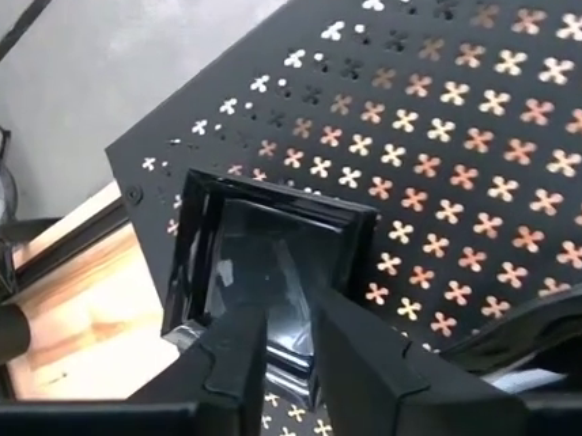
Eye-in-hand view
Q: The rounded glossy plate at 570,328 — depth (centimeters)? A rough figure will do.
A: It's 11 cm away.
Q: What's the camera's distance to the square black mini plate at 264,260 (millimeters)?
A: Depth: 151 mm.
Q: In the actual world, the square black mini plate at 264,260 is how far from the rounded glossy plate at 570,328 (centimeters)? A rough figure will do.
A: About 9 cm apart.
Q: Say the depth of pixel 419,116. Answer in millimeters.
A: Estimated at 142 mm.
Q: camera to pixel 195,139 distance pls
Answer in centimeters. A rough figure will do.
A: It's 18 cm away.
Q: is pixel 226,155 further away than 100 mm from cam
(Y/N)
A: Y
